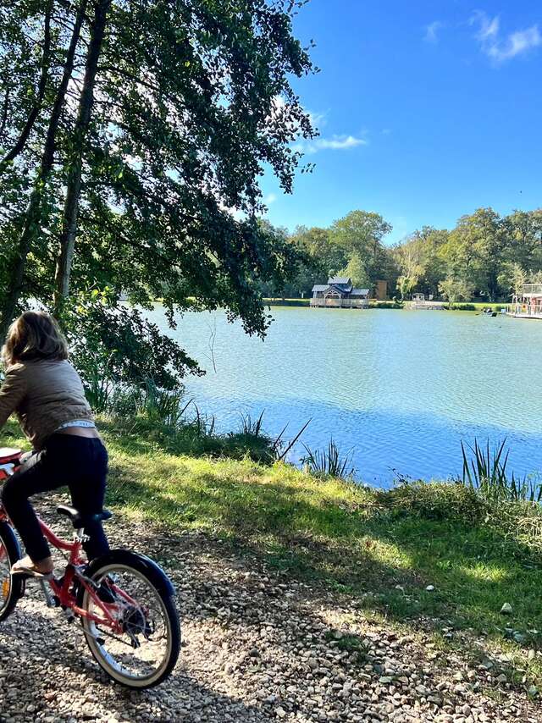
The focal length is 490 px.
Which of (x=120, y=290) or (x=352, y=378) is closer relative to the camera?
(x=120, y=290)

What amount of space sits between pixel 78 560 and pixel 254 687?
109cm

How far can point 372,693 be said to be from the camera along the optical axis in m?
2.51

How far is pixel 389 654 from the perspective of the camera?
2838mm

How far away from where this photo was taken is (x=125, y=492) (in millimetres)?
4996

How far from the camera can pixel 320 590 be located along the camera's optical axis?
3516mm

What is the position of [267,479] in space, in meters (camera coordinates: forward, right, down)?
(6.19, -0.05, 1.48)

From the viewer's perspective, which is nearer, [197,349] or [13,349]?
[13,349]

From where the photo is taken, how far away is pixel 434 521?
5316 mm

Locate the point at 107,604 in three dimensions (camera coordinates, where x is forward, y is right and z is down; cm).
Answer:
(236, -78, 116)

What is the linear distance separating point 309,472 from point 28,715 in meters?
5.25

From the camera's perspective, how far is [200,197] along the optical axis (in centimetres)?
783

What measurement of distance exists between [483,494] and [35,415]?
5.14 metres

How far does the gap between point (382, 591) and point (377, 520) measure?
5.27ft

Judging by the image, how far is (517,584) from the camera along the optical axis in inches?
155

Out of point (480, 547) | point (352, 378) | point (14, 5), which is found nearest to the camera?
point (480, 547)

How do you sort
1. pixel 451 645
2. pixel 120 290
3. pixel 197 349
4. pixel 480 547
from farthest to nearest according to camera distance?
1. pixel 197 349
2. pixel 120 290
3. pixel 480 547
4. pixel 451 645

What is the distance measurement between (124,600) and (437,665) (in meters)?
1.80

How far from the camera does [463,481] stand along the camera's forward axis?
6.44m

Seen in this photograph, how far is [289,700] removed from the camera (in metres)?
2.41

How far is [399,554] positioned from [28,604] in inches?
114

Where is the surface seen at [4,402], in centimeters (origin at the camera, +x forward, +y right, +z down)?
(232, -125, 19)

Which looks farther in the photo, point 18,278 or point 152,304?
point 152,304
